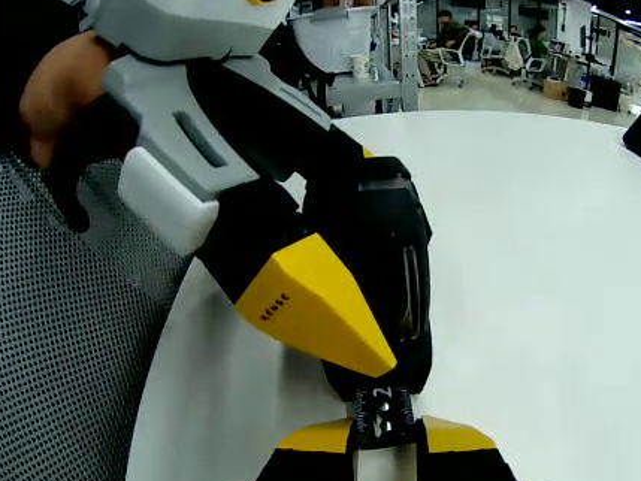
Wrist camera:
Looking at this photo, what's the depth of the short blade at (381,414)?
4.3 inches
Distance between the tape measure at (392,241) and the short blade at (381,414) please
2.7 inches
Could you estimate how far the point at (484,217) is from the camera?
8.4 inches
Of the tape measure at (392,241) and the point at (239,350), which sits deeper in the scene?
the point at (239,350)
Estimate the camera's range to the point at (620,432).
2.9 inches
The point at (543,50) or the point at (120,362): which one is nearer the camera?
the point at (120,362)
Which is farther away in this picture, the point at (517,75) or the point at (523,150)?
the point at (517,75)
